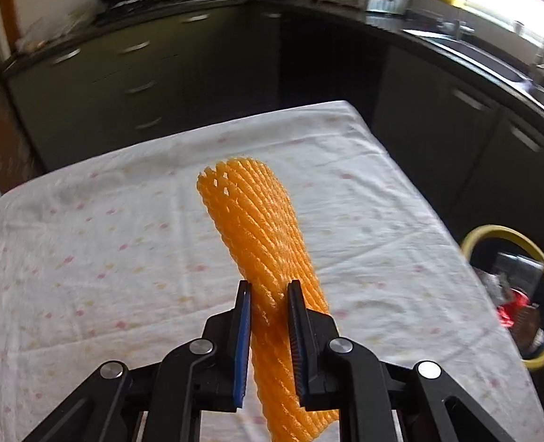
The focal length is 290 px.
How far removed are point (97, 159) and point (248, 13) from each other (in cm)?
132.8

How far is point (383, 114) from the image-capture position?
2.876ft

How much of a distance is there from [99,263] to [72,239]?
2.28 inches

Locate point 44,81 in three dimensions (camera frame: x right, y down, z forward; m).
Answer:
(-1.028, -0.638, 0.898)

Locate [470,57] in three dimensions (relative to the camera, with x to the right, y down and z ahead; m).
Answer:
(0.700, -0.571, 0.712)

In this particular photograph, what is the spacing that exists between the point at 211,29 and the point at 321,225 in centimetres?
135.2

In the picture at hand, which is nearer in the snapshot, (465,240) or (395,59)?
(465,240)

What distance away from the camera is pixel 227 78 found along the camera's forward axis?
1426mm

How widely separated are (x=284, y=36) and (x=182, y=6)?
0.510 meters

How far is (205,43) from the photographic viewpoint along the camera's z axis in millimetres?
1227

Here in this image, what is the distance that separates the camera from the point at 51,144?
1113 mm

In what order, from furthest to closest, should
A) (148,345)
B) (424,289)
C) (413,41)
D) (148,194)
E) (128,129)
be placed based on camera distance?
(128,129), (413,41), (148,194), (424,289), (148,345)

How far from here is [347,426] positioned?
0.160 feet

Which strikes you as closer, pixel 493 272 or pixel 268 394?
pixel 268 394

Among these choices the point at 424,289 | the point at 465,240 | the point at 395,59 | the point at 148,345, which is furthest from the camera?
the point at 395,59

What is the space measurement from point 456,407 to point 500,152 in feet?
2.534

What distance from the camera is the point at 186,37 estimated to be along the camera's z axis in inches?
45.51

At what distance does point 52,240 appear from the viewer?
26.6cm

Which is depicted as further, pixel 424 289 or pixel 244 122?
pixel 244 122

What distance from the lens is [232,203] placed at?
0.130 m

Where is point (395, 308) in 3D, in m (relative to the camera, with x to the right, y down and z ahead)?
(0.110, 0.077, 0.232)

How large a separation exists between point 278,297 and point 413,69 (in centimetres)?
84.8

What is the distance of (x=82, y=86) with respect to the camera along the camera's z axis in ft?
3.396
